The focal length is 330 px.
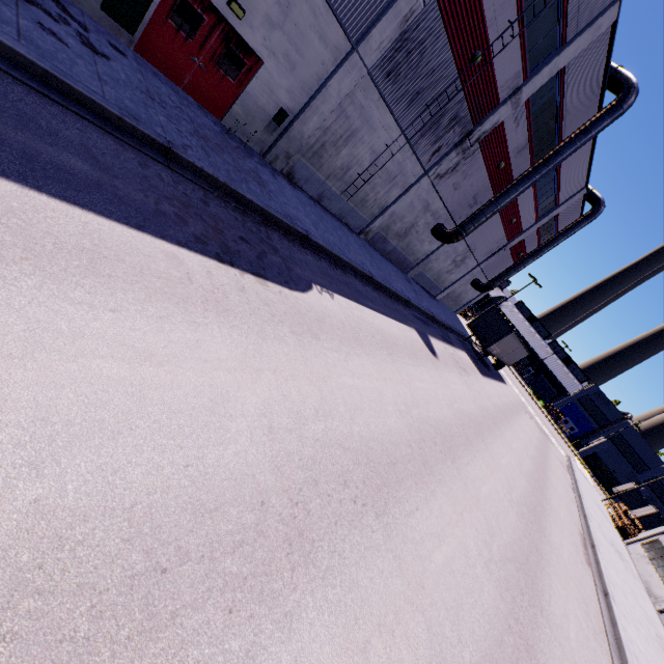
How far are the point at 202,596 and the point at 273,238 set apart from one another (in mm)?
8348

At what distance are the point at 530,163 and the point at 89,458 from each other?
2703 cm

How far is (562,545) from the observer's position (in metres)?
13.5

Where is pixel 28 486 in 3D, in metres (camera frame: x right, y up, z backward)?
(-2.28, -1.16, -2.50)

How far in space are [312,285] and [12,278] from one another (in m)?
6.90

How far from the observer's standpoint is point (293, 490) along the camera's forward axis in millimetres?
4434

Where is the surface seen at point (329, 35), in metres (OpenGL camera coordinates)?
(-0.09, 9.79, -10.98)

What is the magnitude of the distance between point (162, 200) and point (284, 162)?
29.2 feet

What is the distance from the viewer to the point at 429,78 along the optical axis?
45.1ft

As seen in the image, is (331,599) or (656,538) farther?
(656,538)

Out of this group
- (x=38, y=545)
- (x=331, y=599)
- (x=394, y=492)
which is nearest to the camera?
(x=38, y=545)

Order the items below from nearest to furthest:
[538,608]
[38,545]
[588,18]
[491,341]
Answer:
[38,545]
[538,608]
[588,18]
[491,341]

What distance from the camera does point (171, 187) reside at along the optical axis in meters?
6.87

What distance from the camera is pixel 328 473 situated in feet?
17.0

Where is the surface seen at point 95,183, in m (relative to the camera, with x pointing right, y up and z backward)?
(-3.66, 2.31, -5.15)

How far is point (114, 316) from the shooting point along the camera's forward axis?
3.96 m

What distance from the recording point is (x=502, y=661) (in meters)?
5.68

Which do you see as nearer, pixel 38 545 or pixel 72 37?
pixel 38 545

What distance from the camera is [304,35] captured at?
35.0 ft

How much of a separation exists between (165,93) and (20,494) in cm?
1054

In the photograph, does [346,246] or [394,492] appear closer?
[394,492]

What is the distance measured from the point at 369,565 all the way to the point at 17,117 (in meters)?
8.07

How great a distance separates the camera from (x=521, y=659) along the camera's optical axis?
6148mm
